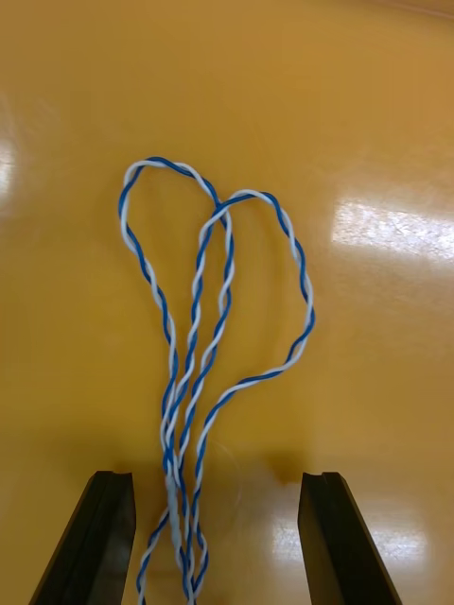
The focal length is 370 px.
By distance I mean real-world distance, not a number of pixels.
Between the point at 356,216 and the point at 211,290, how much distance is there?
0.140ft

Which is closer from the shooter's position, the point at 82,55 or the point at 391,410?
the point at 82,55

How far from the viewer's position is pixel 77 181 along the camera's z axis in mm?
91

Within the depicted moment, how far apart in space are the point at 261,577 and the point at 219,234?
107mm

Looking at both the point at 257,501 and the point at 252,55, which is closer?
the point at 252,55

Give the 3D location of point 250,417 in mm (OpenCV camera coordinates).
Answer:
(9, 33, 105)

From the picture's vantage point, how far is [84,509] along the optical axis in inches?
3.32

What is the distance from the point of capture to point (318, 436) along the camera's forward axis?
0.356 ft

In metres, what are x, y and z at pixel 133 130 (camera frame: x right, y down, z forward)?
(-0.021, -0.042, 0.090)

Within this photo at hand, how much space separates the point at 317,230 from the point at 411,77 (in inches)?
1.74

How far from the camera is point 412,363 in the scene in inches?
4.18

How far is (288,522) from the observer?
0.113m

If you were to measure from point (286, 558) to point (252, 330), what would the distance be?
0.075 meters

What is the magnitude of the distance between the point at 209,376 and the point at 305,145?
6.5 centimetres

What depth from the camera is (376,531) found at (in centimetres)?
11.6

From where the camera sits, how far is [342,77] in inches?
3.60

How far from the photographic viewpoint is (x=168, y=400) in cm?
10.2

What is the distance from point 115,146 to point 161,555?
4.59 inches

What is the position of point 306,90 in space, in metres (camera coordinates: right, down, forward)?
(0.022, -0.052, 0.091)

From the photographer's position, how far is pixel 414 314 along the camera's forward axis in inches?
4.08
